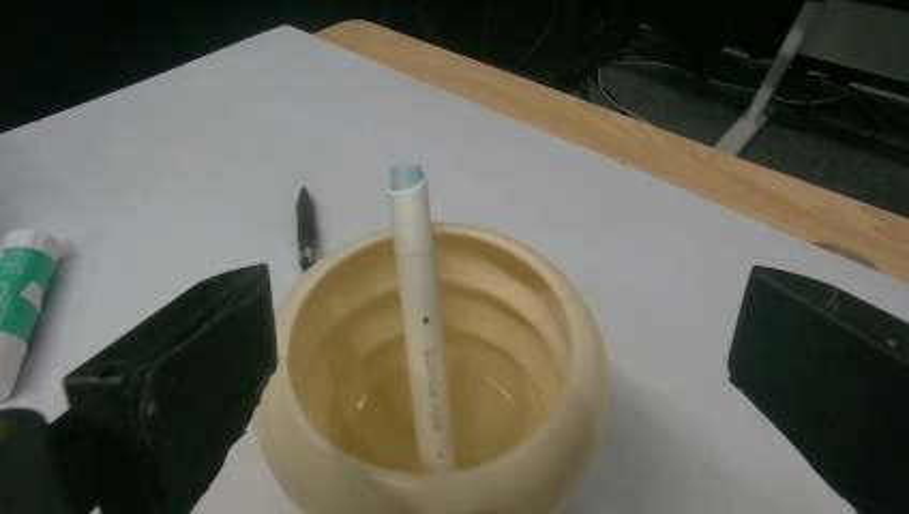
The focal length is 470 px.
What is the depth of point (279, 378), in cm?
12.0
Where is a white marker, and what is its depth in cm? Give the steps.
Position in the image: (408, 195)
Endpoints: (405, 320), (439, 316)
Span in pixels = √((439 − 405)² + (320 − 316)²) = 34 px
Actual span ≈ 1.1 cm
Depth = focal length × actual span / span in pixels = 470 × 1.1 / 34 = 15.2 cm
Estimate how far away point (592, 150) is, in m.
0.352
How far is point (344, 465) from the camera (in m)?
0.106
